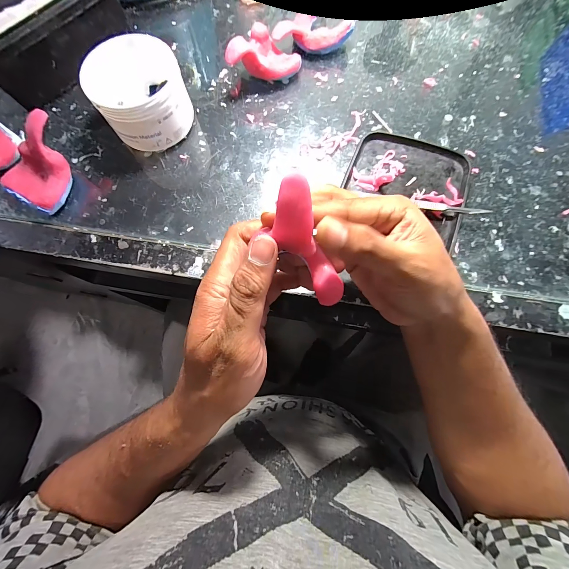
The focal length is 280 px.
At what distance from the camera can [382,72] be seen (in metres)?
0.343

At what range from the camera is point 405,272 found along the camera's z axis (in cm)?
16.3

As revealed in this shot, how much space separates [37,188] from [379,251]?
340mm

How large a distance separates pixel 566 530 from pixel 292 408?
0.243m

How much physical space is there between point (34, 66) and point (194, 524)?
18.03 inches

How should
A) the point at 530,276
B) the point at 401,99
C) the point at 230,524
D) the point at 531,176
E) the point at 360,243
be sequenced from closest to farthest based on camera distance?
the point at 360,243, the point at 230,524, the point at 530,276, the point at 531,176, the point at 401,99

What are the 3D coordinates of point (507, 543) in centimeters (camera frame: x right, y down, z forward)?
(17.4, 20.2, 22.1)

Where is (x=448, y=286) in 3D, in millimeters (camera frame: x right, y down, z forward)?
(102, 1, 177)

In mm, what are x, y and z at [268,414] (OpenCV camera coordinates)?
(-19, 149, 326)

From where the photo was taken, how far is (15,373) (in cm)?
103.1

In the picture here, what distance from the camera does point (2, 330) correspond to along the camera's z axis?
3.631ft

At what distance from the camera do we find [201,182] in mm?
307

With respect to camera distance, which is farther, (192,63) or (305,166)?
(192,63)

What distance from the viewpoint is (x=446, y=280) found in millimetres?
174

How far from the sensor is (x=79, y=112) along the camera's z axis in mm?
335

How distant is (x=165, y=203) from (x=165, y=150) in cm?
6.6

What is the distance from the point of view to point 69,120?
13.06 inches

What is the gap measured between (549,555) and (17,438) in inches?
33.17

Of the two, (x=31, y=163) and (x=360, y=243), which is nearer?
(x=360, y=243)

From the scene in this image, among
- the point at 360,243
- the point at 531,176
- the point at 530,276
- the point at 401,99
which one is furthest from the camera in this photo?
the point at 401,99

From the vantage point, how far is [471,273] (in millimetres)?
276

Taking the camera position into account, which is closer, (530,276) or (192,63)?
(530,276)

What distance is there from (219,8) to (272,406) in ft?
1.717
